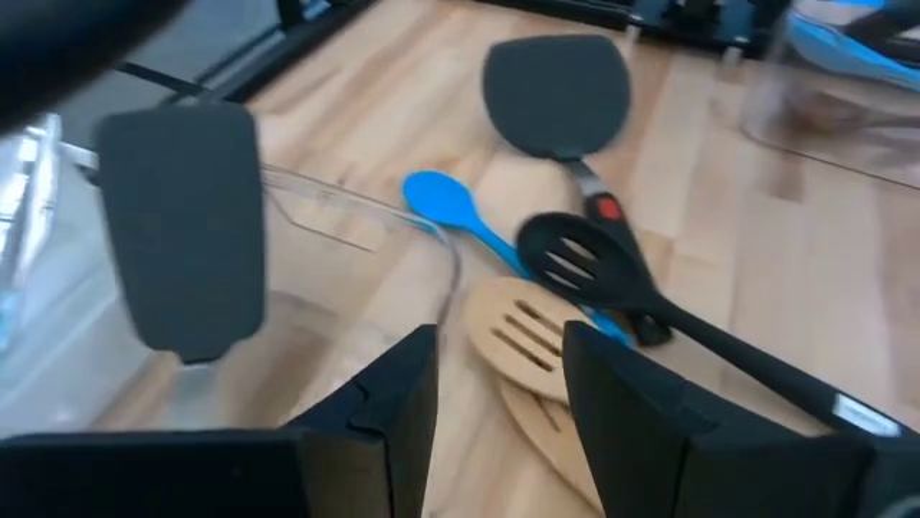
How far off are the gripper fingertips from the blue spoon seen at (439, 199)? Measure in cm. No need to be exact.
25 centimeters

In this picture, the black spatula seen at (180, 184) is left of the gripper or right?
Left

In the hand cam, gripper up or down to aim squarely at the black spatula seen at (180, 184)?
Up

